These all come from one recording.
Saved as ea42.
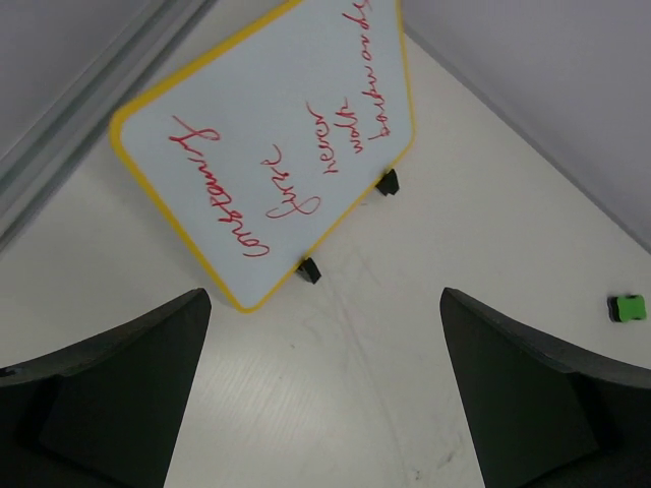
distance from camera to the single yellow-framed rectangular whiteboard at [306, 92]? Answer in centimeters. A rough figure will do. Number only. 34
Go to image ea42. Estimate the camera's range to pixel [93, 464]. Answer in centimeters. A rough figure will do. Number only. 8
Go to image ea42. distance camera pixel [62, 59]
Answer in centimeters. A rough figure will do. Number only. 36
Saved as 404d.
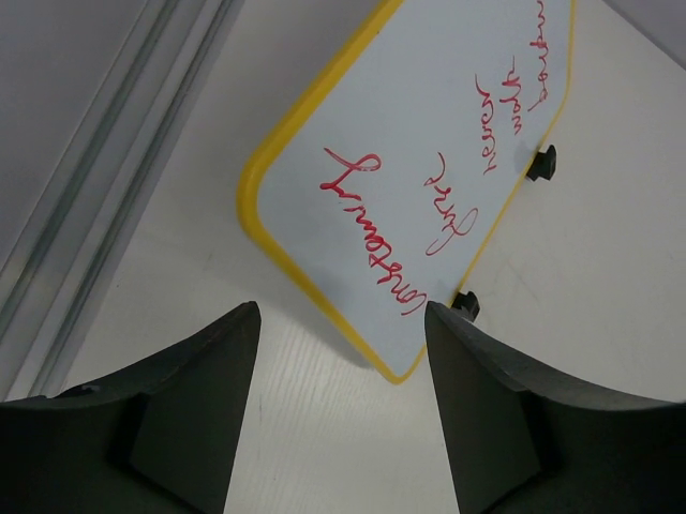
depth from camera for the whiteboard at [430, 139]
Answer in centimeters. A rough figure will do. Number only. 22
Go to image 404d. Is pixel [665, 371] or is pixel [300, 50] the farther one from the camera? pixel [665, 371]
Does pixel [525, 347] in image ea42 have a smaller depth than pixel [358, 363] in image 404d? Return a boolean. true
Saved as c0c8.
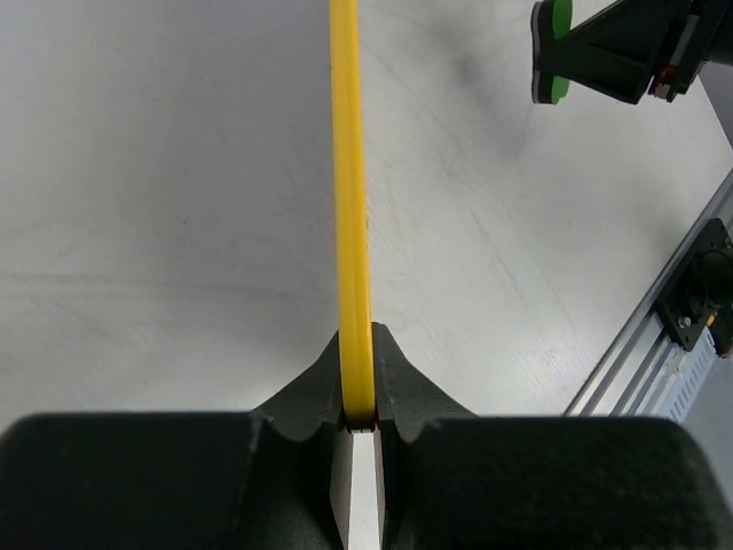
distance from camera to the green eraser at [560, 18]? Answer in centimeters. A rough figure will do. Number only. 32
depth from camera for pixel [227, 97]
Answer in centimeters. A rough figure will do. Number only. 28
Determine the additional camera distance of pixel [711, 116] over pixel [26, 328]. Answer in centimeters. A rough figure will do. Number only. 41
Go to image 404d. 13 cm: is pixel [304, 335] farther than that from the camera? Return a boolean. true
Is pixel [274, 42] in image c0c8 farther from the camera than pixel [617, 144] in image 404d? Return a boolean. false
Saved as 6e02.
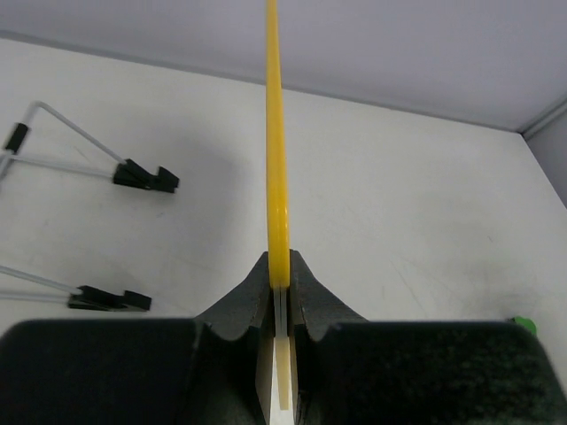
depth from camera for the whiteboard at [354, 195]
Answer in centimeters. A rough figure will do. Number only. 53
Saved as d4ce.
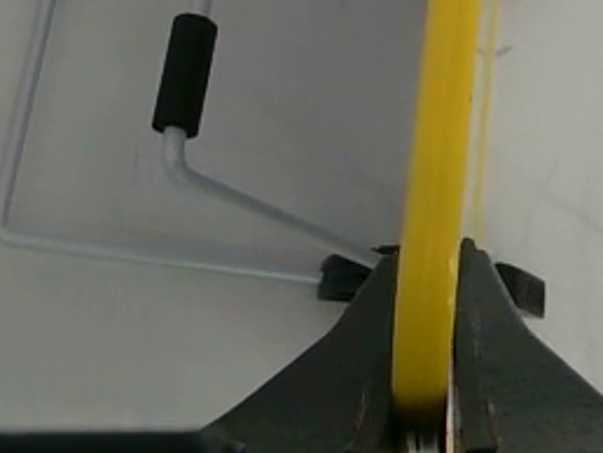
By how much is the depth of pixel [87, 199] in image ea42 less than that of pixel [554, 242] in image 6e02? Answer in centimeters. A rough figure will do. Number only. 31
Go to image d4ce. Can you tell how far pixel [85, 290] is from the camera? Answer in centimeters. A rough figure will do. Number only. 30
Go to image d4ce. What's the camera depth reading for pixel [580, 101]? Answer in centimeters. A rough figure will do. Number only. 34
